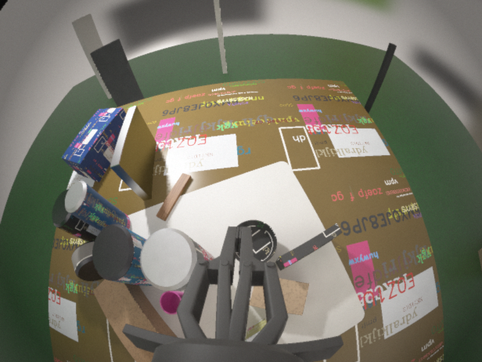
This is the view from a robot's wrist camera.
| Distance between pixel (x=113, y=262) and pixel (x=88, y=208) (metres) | 0.098 |
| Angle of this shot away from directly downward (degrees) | 32 |
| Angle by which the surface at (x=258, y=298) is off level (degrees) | 0 |
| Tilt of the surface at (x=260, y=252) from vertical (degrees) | 90 |
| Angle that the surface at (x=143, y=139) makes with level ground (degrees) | 90 |
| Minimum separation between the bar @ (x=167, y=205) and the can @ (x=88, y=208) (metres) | 0.059 |
